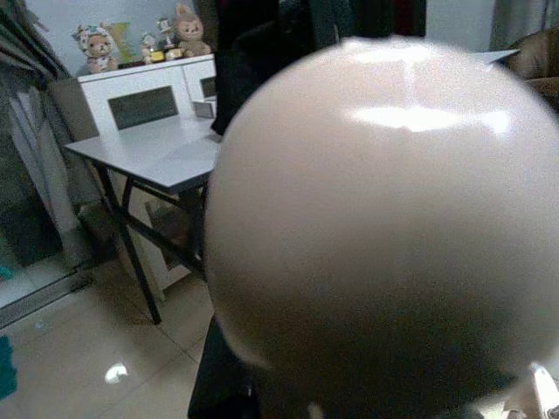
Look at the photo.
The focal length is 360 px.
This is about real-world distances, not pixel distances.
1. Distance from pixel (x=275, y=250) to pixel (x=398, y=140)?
3.4cm.
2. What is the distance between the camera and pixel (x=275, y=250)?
7.3cm.
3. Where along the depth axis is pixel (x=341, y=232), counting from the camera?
6.4cm.
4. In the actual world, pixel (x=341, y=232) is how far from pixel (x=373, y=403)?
3.8cm.
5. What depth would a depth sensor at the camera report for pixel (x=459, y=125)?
8.5cm.
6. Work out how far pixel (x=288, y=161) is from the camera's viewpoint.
7.1cm.
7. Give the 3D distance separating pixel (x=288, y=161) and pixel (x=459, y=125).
4.5cm.
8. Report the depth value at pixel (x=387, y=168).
6.8cm.
